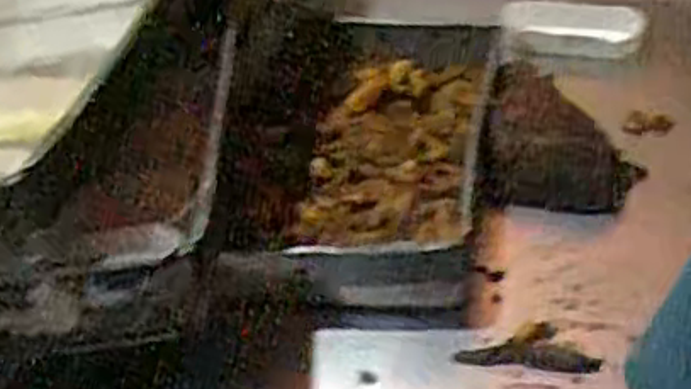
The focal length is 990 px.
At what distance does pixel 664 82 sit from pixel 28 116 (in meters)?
0.64

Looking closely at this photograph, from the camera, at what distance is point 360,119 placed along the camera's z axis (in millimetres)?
943

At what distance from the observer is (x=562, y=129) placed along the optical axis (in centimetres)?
89.2

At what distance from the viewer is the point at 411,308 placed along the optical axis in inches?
30.48

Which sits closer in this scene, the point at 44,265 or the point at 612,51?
the point at 44,265

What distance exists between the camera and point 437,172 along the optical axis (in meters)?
0.86

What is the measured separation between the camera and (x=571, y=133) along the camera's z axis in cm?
89.1

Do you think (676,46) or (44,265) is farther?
(676,46)

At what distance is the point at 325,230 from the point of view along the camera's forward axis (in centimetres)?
79.9

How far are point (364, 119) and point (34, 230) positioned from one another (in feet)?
1.44

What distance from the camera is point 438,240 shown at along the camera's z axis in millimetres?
745

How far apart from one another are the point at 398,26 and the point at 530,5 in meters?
0.14

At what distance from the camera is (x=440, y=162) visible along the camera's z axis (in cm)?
86.5

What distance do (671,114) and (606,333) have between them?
0.31 metres

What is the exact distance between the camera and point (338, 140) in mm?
910

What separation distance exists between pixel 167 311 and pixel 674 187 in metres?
0.51

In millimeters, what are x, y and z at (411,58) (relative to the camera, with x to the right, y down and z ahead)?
(68, -139, 1005)

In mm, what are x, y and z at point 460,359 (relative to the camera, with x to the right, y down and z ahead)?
(84, 119, 721)

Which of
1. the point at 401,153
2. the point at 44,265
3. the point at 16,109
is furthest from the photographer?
the point at 401,153

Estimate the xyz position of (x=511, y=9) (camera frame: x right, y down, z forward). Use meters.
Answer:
(0.173, -0.192, 1.019)

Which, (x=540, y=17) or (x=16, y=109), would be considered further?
(x=540, y=17)

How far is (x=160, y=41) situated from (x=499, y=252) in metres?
0.31

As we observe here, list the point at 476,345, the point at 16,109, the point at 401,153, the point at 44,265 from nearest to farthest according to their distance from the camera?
the point at 44,265 < the point at 16,109 < the point at 476,345 < the point at 401,153
